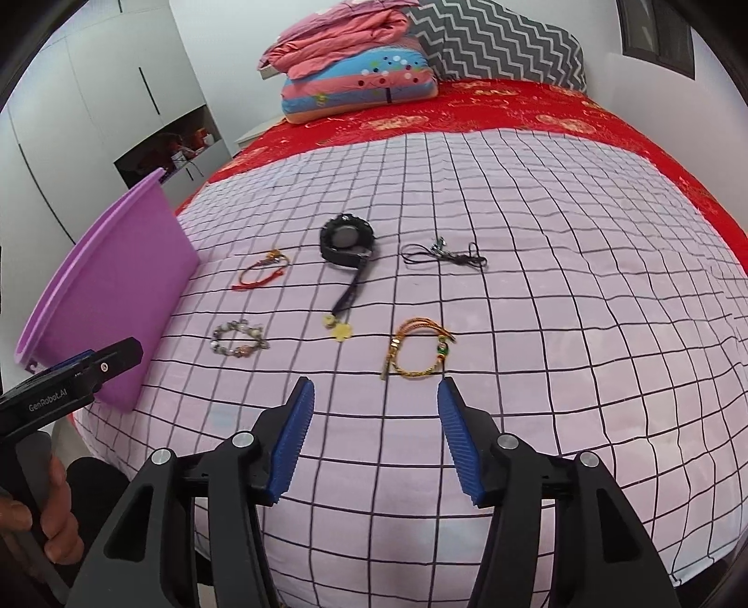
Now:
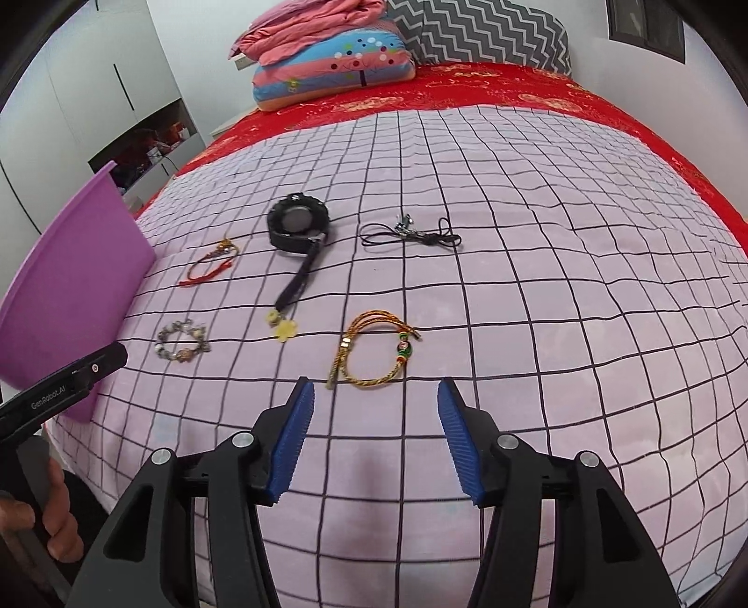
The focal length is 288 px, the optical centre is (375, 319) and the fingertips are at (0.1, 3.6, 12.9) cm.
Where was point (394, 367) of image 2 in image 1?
[435, 362]
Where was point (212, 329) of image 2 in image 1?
[269, 329]
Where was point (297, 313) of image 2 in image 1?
[350, 318]
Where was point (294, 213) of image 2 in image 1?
[343, 231]
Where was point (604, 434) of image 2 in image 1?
[599, 420]
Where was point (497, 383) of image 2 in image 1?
[514, 377]
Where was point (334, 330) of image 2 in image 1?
[385, 333]
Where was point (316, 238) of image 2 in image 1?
[364, 255]
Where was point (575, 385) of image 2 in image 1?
[576, 381]
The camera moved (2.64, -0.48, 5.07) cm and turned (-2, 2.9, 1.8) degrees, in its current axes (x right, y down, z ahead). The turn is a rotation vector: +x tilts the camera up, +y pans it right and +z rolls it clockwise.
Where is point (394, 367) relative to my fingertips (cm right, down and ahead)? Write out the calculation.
In image 1: (435, 362)
Lens distortion: small
With the camera's turn undone = (435, 362) rotated by (2, -2.9, -1.8) degrees = (421, 350)
Disparity in x = 421 - 394 = 27 px
Pixels from centre = 421 - 375 = 46 px
Depth = (focal length * move right - pixels from centre * move ahead) / disparity = (288 * 2.64 - 46 * 5.07) / 27 = (760.32 - 233.22) / 27 = 527.1 / 27 = 19.5 cm
Right of the camera = (x - centre x) * depth / focal length = (394 - 375) * 19.5 / 288 = 1.3 cm
Down from the camera = (y - centre y) * depth / focal length = (367 - 319) * 19.5 / 288 = 3.2 cm
Offset = (right, down, depth) - fingertips = (1.3, 3.2, 19.5) - (0.1, 3.6, 12.9) = (1.2, -0.4, 6.6) cm
Between the fingers? no
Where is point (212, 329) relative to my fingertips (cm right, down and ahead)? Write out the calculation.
In image 1: (269, 329)
Lens distortion: too large to triangulate
Depth ~ 24.9 cm
Right of the camera ~ -16.0 cm
Down from the camera ~ 0.9 cm
Offset = (right, down, depth) - fingertips = (-16.0, 0.9, 24.9) - (0.1, 3.6, 12.9) = (-16.1, -2.7, 12.0) cm
Between the fingers? no
